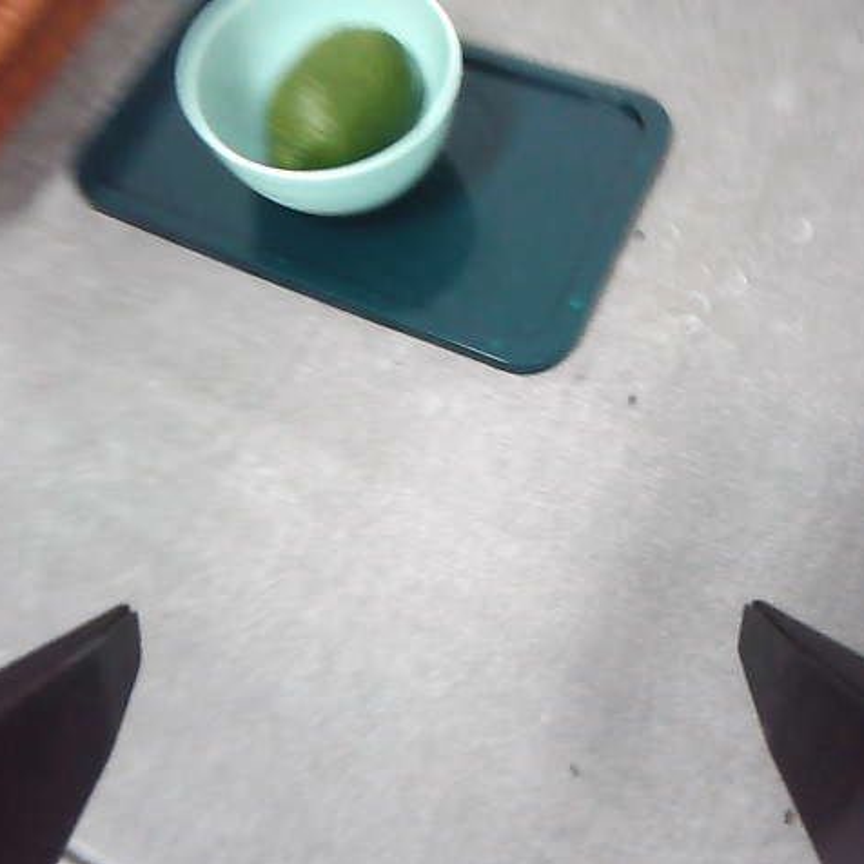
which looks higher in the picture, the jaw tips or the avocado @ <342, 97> the avocado @ <342, 97>
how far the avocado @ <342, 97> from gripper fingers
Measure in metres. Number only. 0.290
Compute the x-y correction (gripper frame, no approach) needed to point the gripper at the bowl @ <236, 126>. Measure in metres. left 0.091 and up 0.067
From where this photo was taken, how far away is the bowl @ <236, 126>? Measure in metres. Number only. 0.369
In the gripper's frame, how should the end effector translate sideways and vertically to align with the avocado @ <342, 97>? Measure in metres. left 0.042 and up 0.079
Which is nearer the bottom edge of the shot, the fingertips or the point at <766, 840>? the point at <766, 840>
